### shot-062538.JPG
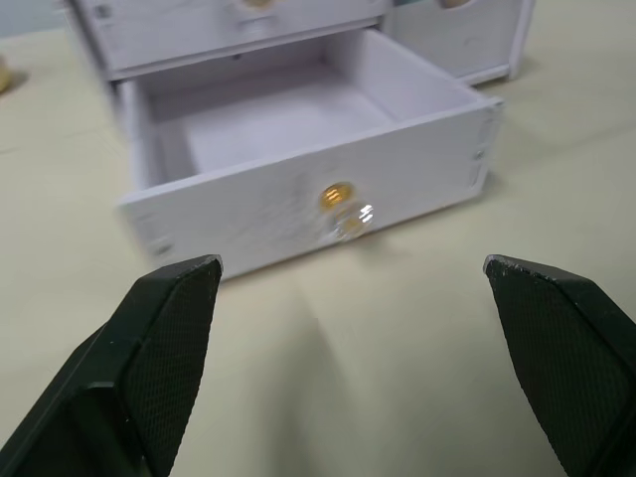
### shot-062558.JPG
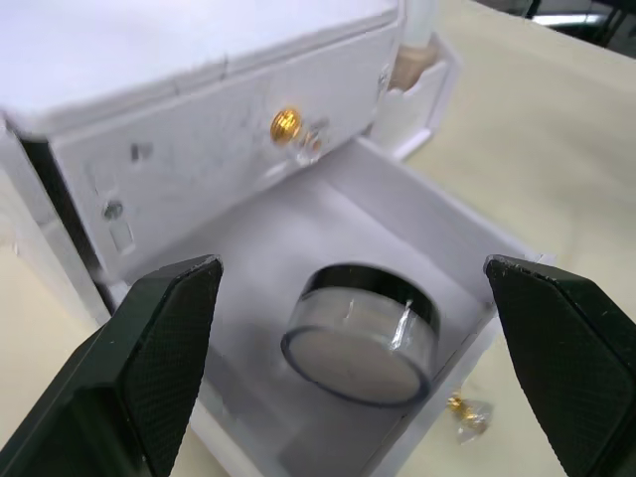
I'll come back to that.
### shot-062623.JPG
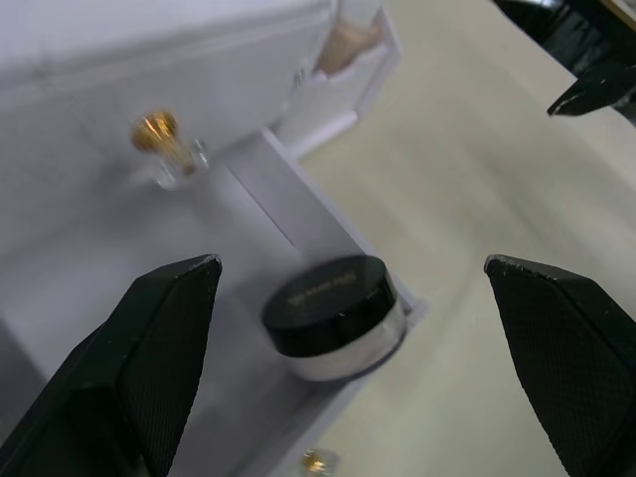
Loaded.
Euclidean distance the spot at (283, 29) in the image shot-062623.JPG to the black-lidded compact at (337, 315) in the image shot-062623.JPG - 107 millimeters.
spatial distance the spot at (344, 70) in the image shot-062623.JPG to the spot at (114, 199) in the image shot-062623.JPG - 172 millimeters.
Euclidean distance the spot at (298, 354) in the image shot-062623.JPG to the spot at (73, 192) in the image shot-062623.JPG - 93 millimeters.
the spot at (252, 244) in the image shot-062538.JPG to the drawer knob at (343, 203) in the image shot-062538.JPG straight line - 41 millimeters.
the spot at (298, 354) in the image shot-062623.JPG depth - 147 millimeters.
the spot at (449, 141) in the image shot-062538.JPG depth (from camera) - 161 millimeters.
